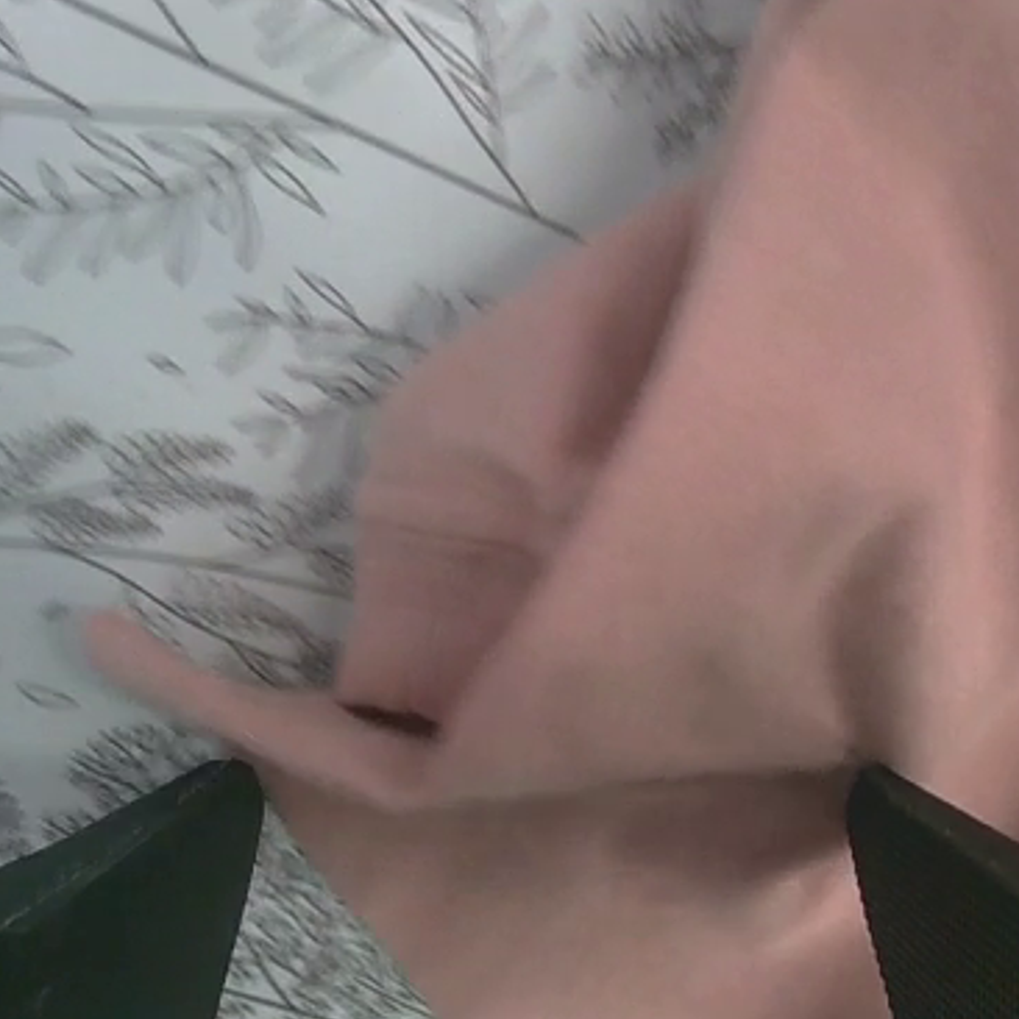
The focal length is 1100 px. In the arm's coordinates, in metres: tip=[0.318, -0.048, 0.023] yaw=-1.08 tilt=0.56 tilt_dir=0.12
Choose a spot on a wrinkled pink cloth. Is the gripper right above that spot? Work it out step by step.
Wrinkled pink cloth: pixel (1000, 441)
Going straight down, the gripper lands at: (544, 791)
Offset right in the image: about 0.057 m
Offset up in the image: about 0.047 m
Image right, in the arm's axes = (cos(yaw), sin(yaw)) = (cos(-1.08), sin(-1.08)) = (0.471, -0.882)
Image up, in the arm's axes = (-sin(yaw), cos(yaw)) = (0.882, 0.471)
Move = offset right * image right + offset up * image up = 0.057 * (0.471, -0.882) + 0.047 * (0.882, 0.471) = (0.068, -0.028) m
New position = tip + move = (0.318, -0.048) + (0.068, -0.028) = (0.386, -0.076) m
Length of the move = sqrt(0.068^2 + (-0.028)^2) = 0.074 m
Lined up (within 0.02 m)? 0.074 >= 0.02, so no
